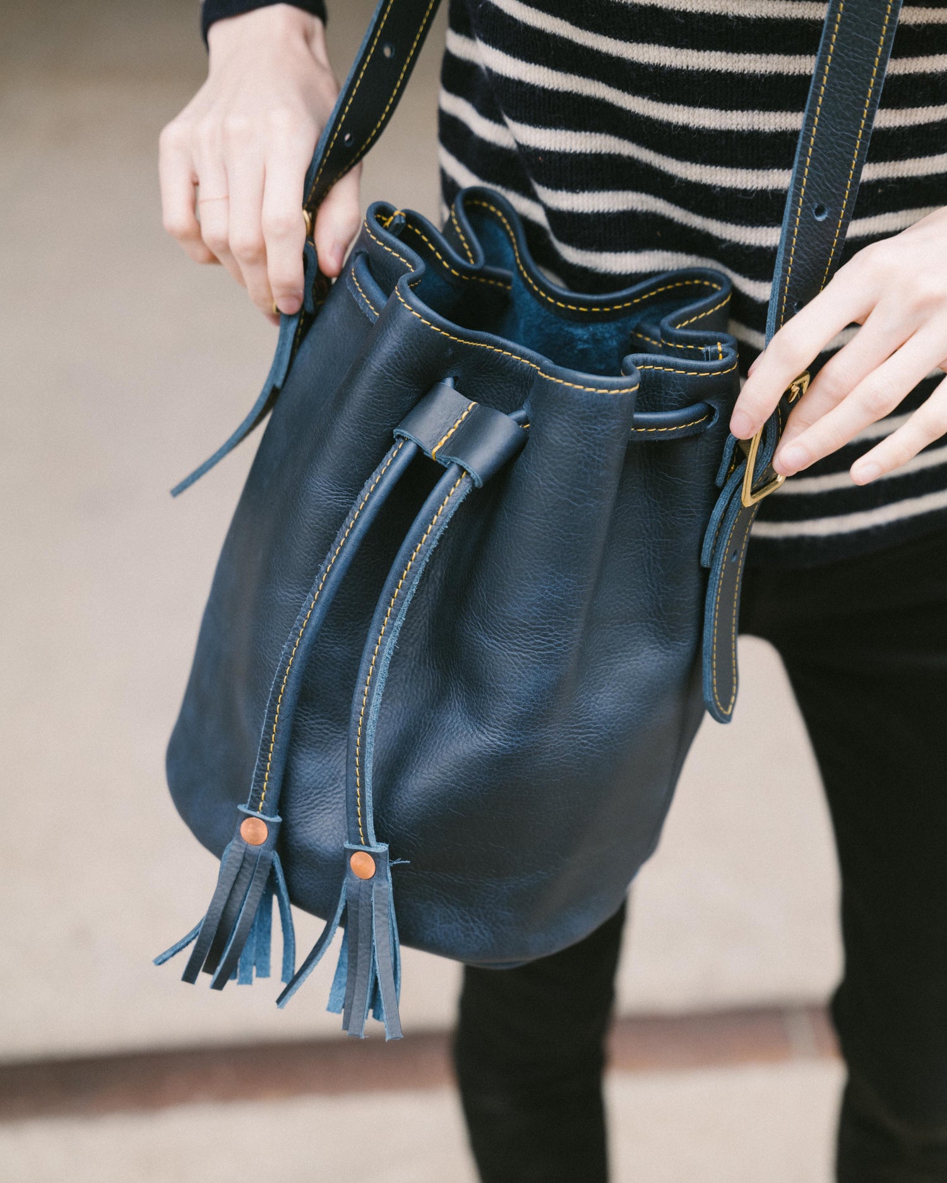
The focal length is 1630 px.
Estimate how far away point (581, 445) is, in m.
0.540
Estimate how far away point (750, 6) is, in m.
0.538
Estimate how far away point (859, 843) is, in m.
0.724
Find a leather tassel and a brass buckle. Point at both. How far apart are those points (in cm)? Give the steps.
Leather tassel: at (369, 944), depth ≈ 57.4 cm
Brass buckle: at (756, 448), depth ≈ 55.2 cm
Offset in the image plane ≈ 21.7 cm
Depth offset = 57.4 - 55.2 = 2.2 cm
Total distance = √(offset in the image plane² + depth offset²) = √(21.7² + 2.2²) = 21.8 cm
